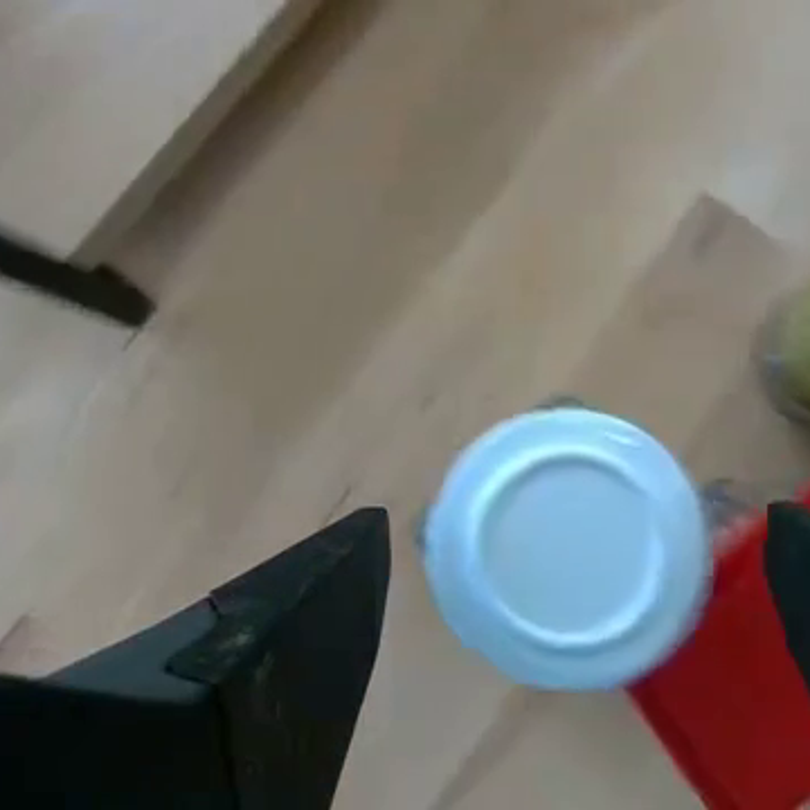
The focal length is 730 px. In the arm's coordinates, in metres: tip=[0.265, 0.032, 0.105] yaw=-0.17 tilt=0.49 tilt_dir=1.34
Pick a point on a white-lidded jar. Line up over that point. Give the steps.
White-lidded jar: pixel (563, 547)
Spot straight below the gripper: (563, 536)
Gap right in the picture ~ 0.000 m
Gap up in the picture ~ -0.002 m
Picture right, in the arm's axes = (cos(yaw), sin(yaw)) = (cos(-0.17), sin(-0.17)) = (0.986, -0.169)
Picture up, in the arm's axes = (-sin(yaw), cos(yaw)) = (0.169, 0.986)
Move = gap right * picture right + gap up * picture up = 0.000 * (0.986, -0.169) + (-0.002) * (0.169, 0.986) = (0.000, -0.002) m
Goal = tip + move = (0.265, 0.032) + (0.000, -0.002) = (0.265, 0.030) m
Distance to move = sqrt(0.000**2 + (-0.002)**2) = 0.002 m
Lined up already (within 0.02 m)? 0.002 < 0.02, so yes
